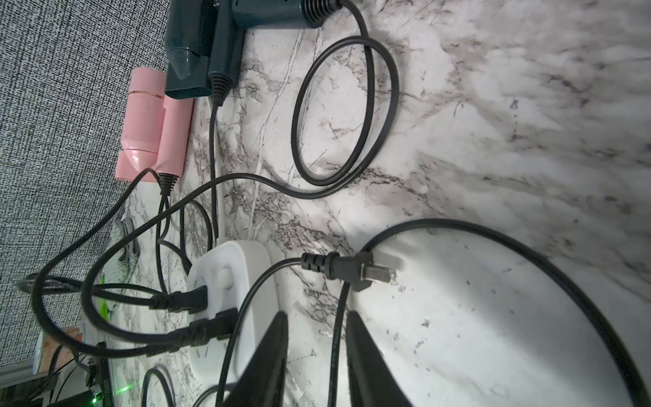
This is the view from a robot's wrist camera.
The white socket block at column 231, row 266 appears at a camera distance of 7.3 inches.
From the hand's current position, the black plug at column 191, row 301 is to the left.
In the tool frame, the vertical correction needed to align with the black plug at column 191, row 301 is 2.8 inches down.
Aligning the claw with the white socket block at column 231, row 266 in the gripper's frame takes 2.8 inches left and 1.7 inches down.
